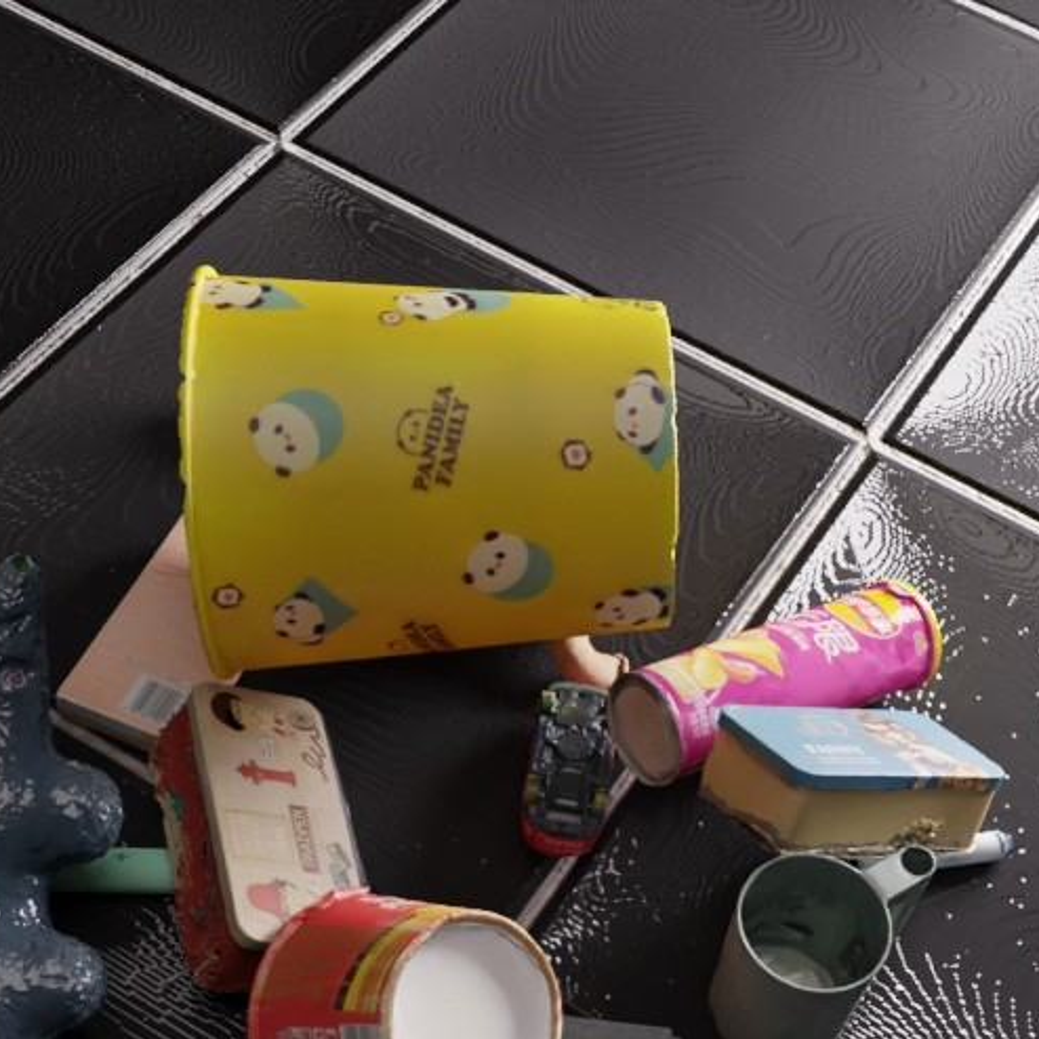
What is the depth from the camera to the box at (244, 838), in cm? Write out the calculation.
Edge pixels: (193, 688), (252, 984)
True size parallel to the image plane ≈ 16.8 cm
Size in pixels = √((252 − 193)² + (984 − 688)²) = 302 px
Focal length ≈ 1930 px
Depth = focal length × true size / size in pixels = 1930 × 16.8 / 302 = 107.4 cm
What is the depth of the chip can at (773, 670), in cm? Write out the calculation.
Edge pixels: (613, 742), (935, 620)
True size parallel to the image plane ≈ 20.6 cm
Size in pixels = √((935 − 613)² + (742 − 620)²) = 344 px
Depth = focal length × true size / size in pixels = 1930 × 20.6 / 344 = 115.6 cm
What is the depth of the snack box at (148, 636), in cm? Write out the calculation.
Edge pixels: (184, 529), (57, 708)
True size parallel to the image plane ≈ 13.4 cm
Size in pixels = √((184 − 57)² + (708 − 529)²) = 219 px
Depth = focal length × true size / size in pixels = 1930 × 13.4 / 219 = 118.1 cm
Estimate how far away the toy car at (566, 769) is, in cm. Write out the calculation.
Edge pixels: (590, 685), (560, 856)
True size parallel to the image plane ≈ 10.3 cm
Size in pixels = √((590 − 560)² + (856 − 685)²) = 174 px
Depth = focal length × true size / size in pixels = 1930 × 10.3 / 174 = 114.2 cm
